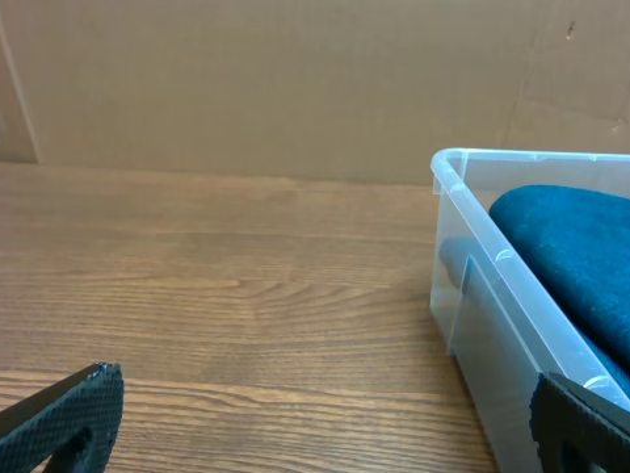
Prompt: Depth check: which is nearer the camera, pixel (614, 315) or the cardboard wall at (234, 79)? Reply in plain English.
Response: Pixel (614, 315) is the nearer one.

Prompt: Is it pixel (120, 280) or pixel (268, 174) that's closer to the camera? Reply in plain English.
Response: Pixel (120, 280), it seems.

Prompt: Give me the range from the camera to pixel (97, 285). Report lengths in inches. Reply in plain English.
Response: Close to 15.4 inches.

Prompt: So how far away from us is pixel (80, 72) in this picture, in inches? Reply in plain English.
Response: About 22.3 inches.

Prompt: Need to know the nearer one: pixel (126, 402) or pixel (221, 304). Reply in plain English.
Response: I'd say pixel (126, 402).

